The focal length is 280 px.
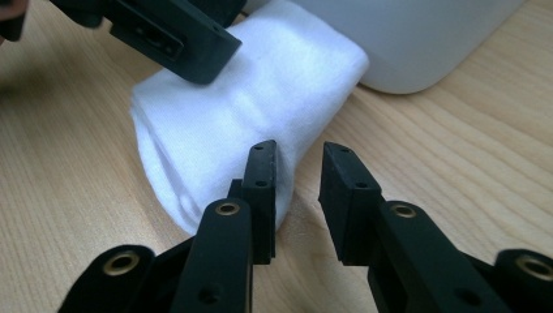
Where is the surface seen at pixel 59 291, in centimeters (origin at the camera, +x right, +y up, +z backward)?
(-8.5, -5.3, -11.0)

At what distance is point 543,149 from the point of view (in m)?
0.13

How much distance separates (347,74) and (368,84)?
30 millimetres

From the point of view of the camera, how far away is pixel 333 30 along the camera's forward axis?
12.7 centimetres

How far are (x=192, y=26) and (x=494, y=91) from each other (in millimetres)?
153

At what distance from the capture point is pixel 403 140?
13.7 centimetres

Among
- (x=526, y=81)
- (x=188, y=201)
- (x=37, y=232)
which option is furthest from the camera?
(x=526, y=81)

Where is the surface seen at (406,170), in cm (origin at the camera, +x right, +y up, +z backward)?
(6.0, -0.6, -12.9)

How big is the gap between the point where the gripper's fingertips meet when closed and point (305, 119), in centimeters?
2.2

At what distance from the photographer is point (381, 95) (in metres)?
0.15

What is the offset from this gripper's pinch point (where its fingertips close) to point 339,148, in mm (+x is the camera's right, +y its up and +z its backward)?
(12, 9, 19)

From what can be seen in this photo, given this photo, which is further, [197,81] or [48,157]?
[48,157]

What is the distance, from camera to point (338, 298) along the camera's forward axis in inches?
4.12

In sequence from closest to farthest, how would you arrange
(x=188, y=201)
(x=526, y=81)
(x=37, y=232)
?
(x=188, y=201) → (x=37, y=232) → (x=526, y=81)

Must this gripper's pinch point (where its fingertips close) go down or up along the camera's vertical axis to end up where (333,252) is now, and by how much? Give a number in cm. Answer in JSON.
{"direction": "down", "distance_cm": 3.2}

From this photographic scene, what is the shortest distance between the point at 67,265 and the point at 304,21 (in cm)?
15.1

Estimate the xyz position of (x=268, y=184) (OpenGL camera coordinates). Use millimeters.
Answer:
(-2, -7, -74)

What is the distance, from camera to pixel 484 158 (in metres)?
0.13

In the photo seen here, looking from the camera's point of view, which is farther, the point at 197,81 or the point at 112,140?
the point at 112,140

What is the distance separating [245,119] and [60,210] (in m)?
0.09

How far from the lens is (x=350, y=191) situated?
7.2 cm

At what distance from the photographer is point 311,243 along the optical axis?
11.5cm

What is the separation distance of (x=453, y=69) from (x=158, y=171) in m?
0.16

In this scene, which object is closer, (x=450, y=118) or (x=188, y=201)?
(x=188, y=201)

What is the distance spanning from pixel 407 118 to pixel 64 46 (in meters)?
0.22

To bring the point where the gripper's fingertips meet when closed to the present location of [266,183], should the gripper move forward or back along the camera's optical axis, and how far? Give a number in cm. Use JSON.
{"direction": "back", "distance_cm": 3.7}

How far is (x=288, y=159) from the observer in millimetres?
107
